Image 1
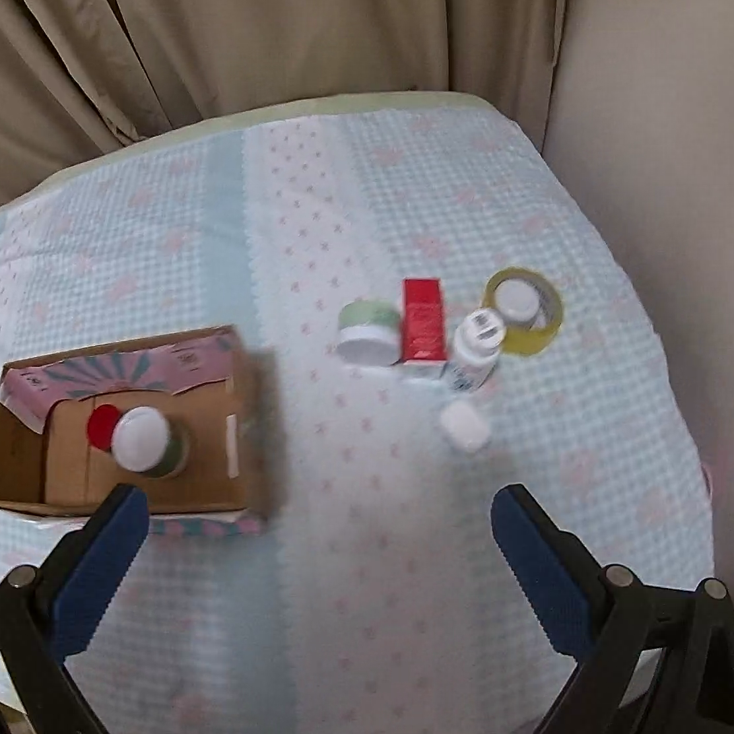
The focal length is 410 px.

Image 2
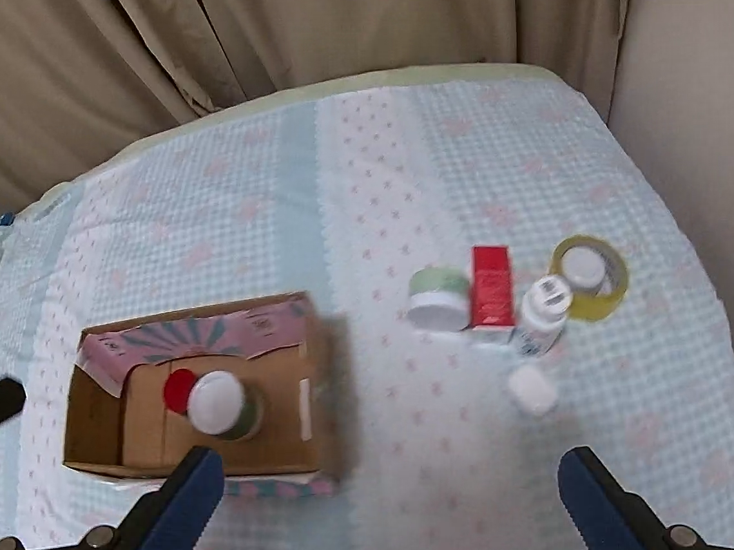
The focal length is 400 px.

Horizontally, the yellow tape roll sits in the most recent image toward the right.
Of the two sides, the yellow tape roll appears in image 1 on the right.
